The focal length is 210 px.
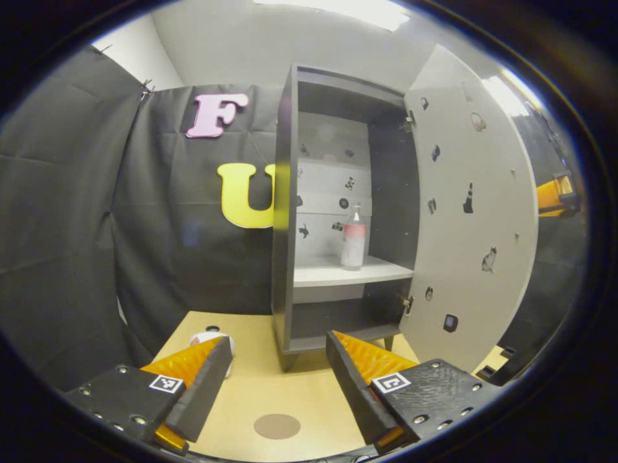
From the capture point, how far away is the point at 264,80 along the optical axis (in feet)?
3.587

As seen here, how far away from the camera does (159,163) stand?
703mm

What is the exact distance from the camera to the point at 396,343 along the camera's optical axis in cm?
63.6

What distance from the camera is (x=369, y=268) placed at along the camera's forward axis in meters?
0.584

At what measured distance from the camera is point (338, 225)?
75.4cm

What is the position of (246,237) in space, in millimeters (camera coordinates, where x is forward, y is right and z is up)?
(831, -262, -29)

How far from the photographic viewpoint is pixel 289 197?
401 millimetres

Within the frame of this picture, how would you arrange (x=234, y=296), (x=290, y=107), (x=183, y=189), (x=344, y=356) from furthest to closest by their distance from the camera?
(x=234, y=296)
(x=183, y=189)
(x=290, y=107)
(x=344, y=356)

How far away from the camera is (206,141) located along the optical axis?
2.556 ft

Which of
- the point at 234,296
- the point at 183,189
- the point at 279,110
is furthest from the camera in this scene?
the point at 234,296

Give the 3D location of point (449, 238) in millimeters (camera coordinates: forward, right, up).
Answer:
(404, 336, -16)

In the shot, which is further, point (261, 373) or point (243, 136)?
point (243, 136)

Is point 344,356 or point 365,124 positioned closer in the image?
point 344,356

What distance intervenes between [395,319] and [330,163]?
66.2 centimetres

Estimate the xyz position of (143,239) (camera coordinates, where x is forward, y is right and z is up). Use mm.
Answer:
(679, -708, -37)

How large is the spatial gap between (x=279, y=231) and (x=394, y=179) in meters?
0.429

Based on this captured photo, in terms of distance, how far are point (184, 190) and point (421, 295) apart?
38.06 inches

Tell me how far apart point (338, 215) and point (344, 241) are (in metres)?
0.215

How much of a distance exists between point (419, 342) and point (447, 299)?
0.552 ft

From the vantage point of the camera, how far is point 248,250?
0.834 m

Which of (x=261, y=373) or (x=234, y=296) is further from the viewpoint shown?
(x=234, y=296)

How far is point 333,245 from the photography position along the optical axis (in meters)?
0.758

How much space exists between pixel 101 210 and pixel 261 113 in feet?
3.040
